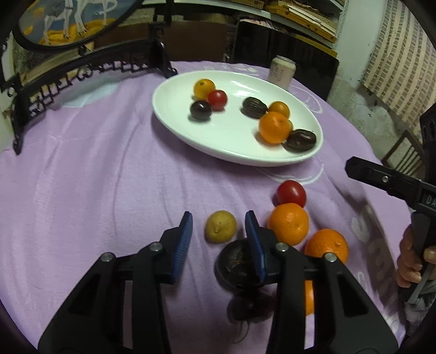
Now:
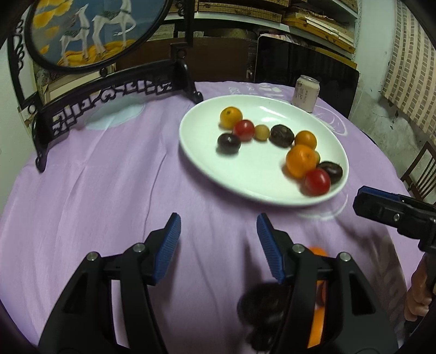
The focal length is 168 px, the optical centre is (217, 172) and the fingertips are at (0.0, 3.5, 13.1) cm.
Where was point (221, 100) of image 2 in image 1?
[195, 74]
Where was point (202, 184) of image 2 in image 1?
[172, 148]
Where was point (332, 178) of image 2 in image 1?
[306, 143]
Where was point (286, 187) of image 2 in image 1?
[259, 149]
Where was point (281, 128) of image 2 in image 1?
[255, 101]
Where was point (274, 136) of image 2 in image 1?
[247, 107]
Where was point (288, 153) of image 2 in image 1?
[261, 119]
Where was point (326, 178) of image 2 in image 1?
[299, 142]
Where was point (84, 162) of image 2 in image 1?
[60, 137]
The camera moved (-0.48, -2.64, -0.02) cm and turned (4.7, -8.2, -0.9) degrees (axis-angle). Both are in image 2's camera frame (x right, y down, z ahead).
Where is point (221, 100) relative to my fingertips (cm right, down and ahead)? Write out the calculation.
Same point in image 1: (195, 74)
Lens distortion: too large to triangulate
Estimated depth ≈ 29.2 cm
Right of the camera ≈ 0.8 cm
Down from the camera ≈ -13.5 cm
Offset = (right, down, depth) - fingertips = (0.8, -13.5, 29.2) - (0.0, 3.5, 13.1) = (0.8, -17.0, 16.1) cm
If I closed now, would that point be between the fingertips? no
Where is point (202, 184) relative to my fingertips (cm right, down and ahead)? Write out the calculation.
Same point in image 1: (172, 148)
Lens distortion: small
Corrected for the turn = (172, 148) rotated by (-4.7, 8.2, 0.9) degrees = (198, 162)
Parallax in y = 162 - 184 = -22 px
Pixels from centre = 162 - 172 = -10 px
Depth = (focal length * move down - pixels from centre * move ahead) / parallax = (168 * (-2.64) - (-10) * (-0.02)) / (-22) = (-443.52 - 0.2) / (-22) = -443.72 / (-22) = 20.2 cm
Right of the camera = (x - centre x) * depth / focal length = (202 - 217) * 20.2 / 168 = -1.8 cm
Down from the camera = (y - centre y) * depth / focal length = (184 - 172) * 20.2 / 168 = 1.4 cm
Offset = (right, down, depth) - fingertips = (-1.8, 1.4, 20.2) - (0.0, 3.5, 13.1) = (-1.8, -2.1, 7.1) cm
If I closed now, would that point be between the fingertips? no
